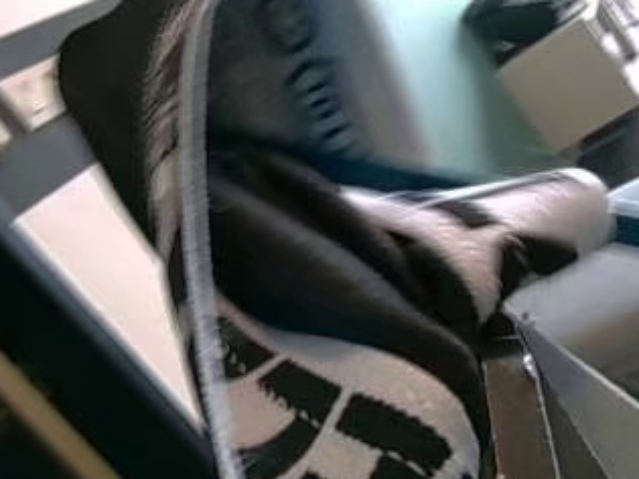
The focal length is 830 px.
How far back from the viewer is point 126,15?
0.525ft

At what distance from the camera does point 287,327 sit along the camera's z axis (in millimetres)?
89

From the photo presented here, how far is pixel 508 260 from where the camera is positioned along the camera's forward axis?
0.337 feet

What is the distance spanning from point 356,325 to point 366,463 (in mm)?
16

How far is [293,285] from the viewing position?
9.1cm

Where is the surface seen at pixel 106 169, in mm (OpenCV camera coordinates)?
(-38, -13, 153)

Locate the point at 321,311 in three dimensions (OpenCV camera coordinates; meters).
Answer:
(0.000, 0.008, 0.088)

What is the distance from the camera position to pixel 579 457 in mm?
76

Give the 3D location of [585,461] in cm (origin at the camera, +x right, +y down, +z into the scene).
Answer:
(2.5, 2.1, 7.6)

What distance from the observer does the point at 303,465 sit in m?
0.08

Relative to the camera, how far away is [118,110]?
153mm

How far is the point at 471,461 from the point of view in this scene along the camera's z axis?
0.07m

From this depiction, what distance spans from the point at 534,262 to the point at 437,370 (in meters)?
0.03

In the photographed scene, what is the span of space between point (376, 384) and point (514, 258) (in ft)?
0.10

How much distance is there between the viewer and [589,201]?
4.85 inches
